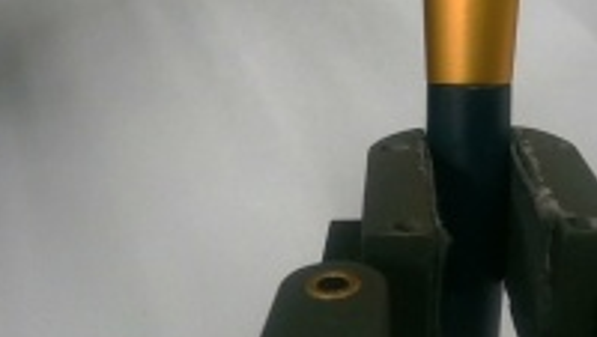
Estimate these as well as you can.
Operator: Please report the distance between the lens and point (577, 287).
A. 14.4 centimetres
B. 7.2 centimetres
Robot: B
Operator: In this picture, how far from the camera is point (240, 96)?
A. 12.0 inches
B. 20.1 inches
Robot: A
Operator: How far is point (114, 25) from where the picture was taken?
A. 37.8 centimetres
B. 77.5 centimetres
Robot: A
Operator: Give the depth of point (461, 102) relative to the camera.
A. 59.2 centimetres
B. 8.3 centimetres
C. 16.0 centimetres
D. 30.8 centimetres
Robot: B
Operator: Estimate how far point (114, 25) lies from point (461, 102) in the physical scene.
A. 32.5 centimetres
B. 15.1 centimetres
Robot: A
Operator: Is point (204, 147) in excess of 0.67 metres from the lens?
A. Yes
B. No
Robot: B
